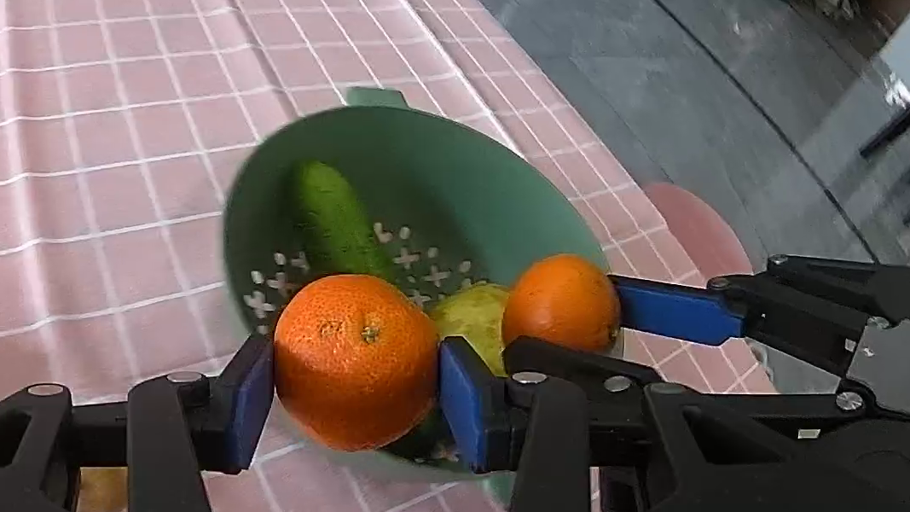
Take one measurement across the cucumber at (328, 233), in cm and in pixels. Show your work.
Real span ≈ 3.3 cm
Edges: (304, 245), (368, 215)
Span in pixels = √((368 − 304)² + (245 − 215)²) = 71 px
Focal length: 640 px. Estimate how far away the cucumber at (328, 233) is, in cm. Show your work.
Distance from the camera = focal length × real span / span in pixels = 640 × 3.3 / 71 = 29.7 cm
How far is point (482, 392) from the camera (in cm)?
10.7
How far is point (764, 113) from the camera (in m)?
1.731
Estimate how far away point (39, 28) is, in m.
0.392
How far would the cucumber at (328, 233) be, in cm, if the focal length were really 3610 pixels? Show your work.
Distance from the camera = focal length × real span / span in pixels = 3610 × 3.3 / 71 = 167.8 cm
